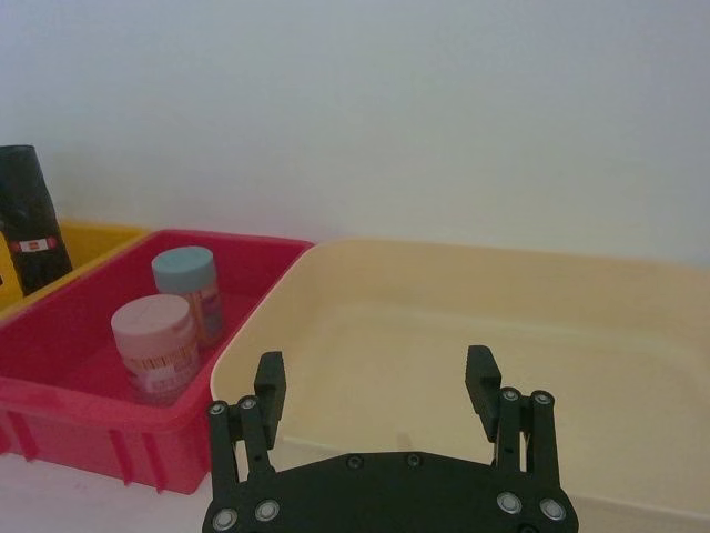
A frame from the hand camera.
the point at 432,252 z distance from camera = 38.3cm
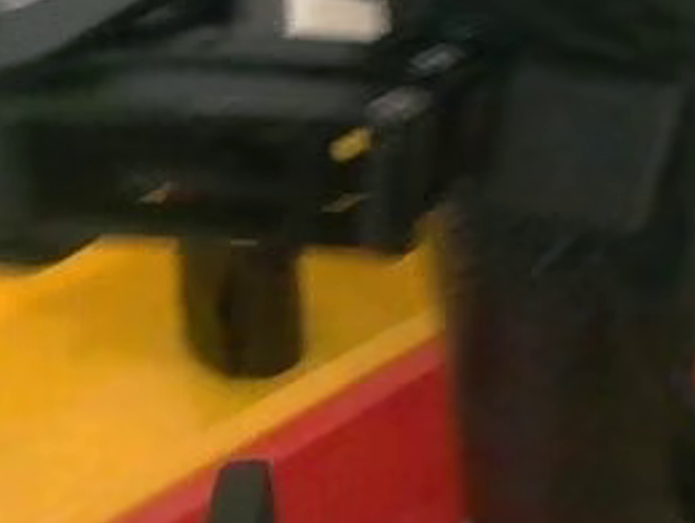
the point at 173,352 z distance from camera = 42.7cm
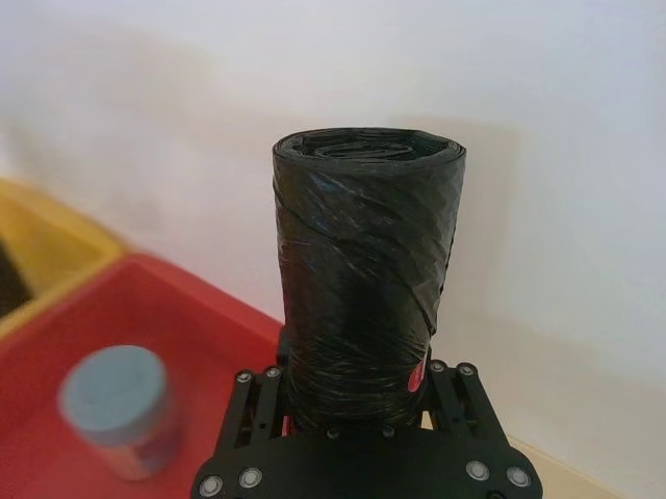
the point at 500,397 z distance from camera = 20.7cm
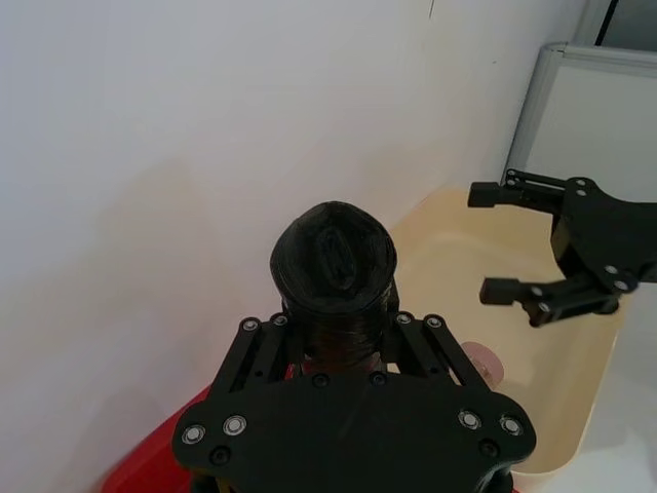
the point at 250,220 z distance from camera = 29.8cm
